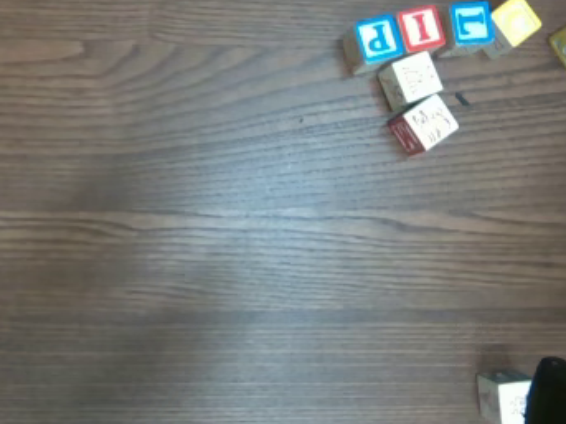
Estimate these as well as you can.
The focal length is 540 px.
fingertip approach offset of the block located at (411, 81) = 0.304 meters.
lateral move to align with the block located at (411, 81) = Right by 0.121 meters.
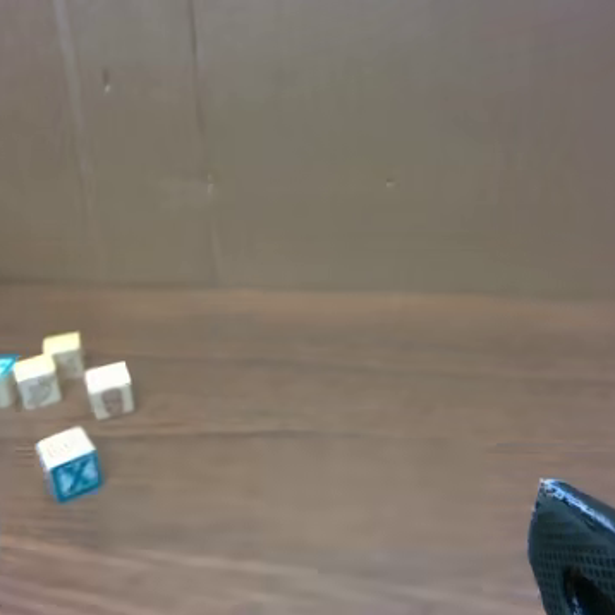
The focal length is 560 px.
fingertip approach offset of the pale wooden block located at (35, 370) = 0.313 meters.
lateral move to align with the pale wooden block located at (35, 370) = Left by 0.182 meters.
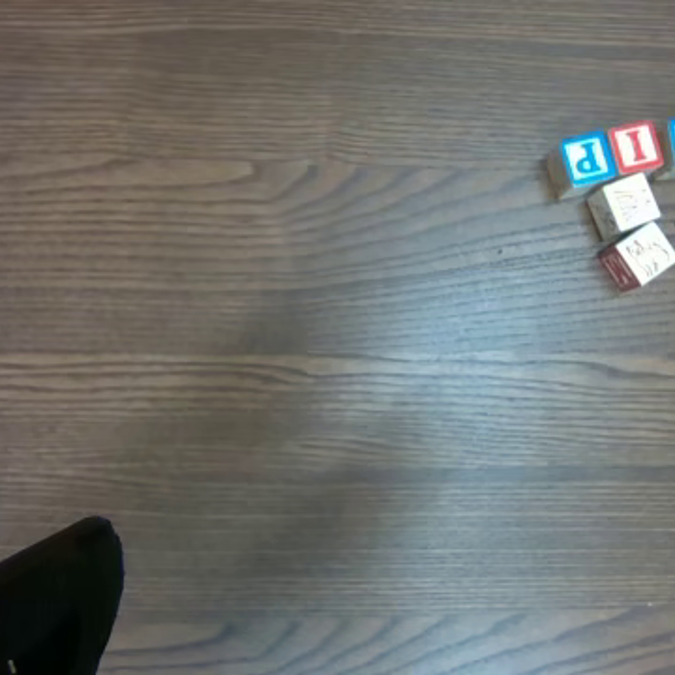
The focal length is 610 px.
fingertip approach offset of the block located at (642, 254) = 0.289 meters.
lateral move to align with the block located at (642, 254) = Right by 0.131 meters.
